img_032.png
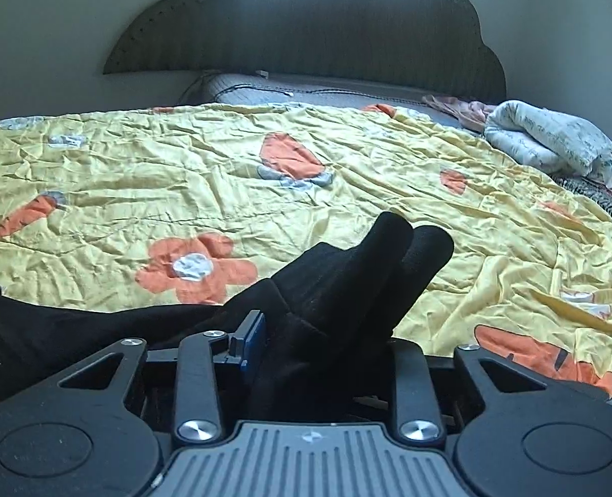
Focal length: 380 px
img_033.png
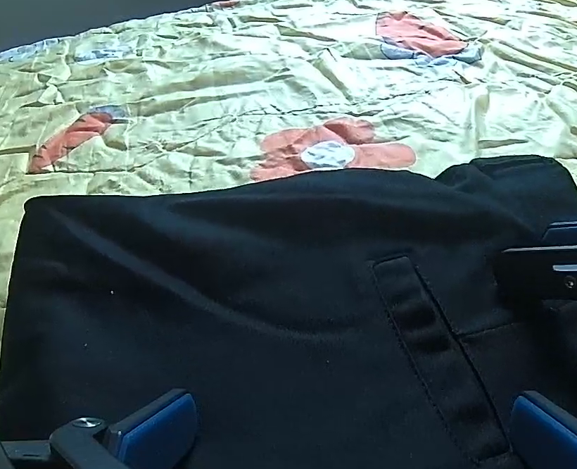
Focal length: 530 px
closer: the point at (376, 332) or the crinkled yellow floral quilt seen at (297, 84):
The point at (376, 332).
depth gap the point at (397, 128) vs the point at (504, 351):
188 mm.
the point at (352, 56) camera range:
468 mm.
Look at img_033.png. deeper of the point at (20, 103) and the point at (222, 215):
The point at (20, 103).
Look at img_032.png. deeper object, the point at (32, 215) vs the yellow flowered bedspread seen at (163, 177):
The yellow flowered bedspread seen at (163, 177).
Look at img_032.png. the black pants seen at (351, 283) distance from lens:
96 mm.
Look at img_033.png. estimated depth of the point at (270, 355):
169 mm.
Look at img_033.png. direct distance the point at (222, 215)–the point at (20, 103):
388 mm.
